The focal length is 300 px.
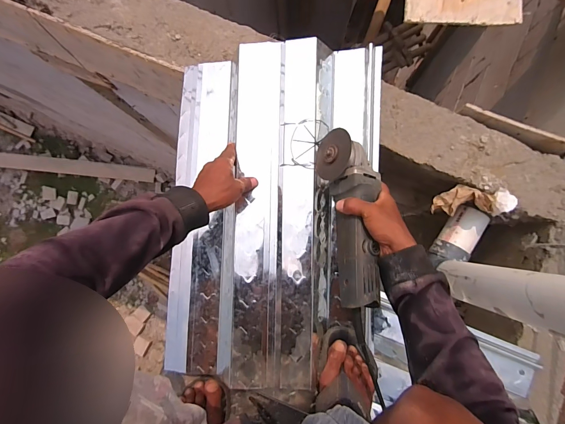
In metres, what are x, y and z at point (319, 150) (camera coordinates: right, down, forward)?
(0.063, -0.103, 0.512)

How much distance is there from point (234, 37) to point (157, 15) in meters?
0.180

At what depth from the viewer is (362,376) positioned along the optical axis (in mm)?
518

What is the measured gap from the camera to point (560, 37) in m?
0.838

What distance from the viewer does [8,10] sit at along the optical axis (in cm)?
71.9

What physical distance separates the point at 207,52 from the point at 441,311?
0.665 metres

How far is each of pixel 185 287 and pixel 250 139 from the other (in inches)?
11.99

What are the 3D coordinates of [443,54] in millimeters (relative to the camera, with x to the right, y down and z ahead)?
(1022, -1002, 1924)

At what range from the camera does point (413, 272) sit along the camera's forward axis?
1.332 ft

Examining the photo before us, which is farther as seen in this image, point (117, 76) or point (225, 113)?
point (117, 76)

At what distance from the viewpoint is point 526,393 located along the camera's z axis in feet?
1.912

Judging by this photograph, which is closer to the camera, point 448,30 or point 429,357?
point 429,357

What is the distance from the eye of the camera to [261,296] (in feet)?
1.715

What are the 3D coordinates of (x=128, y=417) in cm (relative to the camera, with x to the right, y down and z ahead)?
(-15.3, 20.4, 30.1)

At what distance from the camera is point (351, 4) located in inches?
88.76

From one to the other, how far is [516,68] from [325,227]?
995 millimetres

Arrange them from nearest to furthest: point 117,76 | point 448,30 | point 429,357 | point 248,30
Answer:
point 429,357 < point 248,30 < point 117,76 < point 448,30

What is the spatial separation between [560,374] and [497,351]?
0.385ft

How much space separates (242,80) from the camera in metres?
0.545

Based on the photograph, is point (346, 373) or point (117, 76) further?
point (117, 76)

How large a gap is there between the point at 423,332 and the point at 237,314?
11.49 inches

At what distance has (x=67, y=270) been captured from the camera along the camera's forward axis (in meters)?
0.296

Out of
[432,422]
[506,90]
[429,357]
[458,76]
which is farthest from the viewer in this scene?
[458,76]
